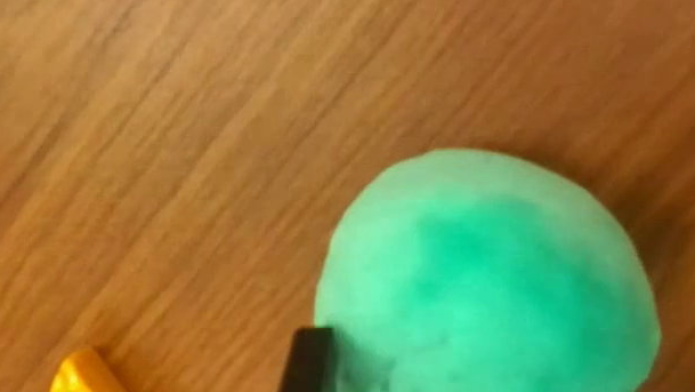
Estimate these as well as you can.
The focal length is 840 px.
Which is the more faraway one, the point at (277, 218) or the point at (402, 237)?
the point at (277, 218)
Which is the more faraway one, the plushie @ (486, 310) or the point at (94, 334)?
the point at (94, 334)
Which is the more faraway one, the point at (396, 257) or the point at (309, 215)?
the point at (309, 215)
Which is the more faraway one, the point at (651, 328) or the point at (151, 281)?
the point at (151, 281)
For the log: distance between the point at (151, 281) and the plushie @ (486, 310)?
4.3 inches
